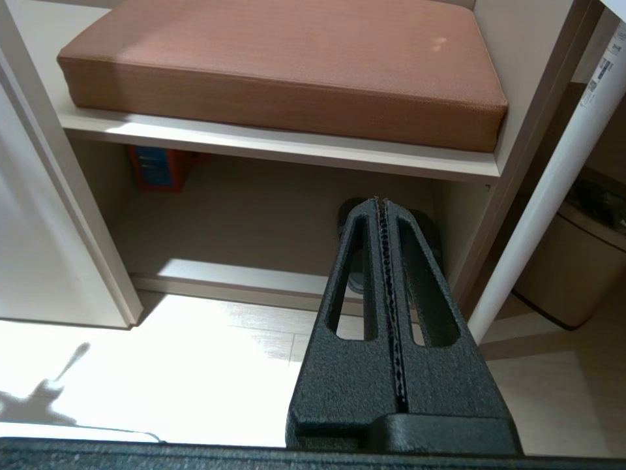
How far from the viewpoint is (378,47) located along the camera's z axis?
2.341 feet

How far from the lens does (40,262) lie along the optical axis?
781mm

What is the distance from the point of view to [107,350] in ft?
2.907

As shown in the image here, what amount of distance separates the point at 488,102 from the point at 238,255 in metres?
0.626

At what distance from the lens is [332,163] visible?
661 millimetres

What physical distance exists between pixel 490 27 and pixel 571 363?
714 mm

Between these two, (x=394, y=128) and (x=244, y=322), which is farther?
(x=244, y=322)

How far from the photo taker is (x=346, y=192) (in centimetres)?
114.0

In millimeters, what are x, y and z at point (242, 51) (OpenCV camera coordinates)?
(-110, -291, 683)

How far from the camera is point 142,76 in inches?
26.32

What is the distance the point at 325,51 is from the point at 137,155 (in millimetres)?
569

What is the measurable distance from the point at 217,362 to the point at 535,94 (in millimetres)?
740

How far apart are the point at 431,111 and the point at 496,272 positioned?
0.282 metres

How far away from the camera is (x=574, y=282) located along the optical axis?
0.855 meters

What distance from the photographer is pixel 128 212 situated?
107.3 cm

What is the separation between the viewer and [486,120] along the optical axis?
63.0cm

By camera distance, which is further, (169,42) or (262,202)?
(262,202)

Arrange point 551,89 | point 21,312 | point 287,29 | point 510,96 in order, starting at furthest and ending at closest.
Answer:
1. point 21,312
2. point 287,29
3. point 510,96
4. point 551,89

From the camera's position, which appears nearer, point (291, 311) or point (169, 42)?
point (169, 42)

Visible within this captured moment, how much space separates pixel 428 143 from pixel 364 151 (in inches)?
4.15

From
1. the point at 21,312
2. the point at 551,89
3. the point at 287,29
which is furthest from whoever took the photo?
the point at 21,312

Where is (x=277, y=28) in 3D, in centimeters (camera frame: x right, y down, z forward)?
(-6.1, -36.3, 75.1)

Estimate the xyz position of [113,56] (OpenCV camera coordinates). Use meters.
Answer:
(-0.303, -0.271, 0.664)
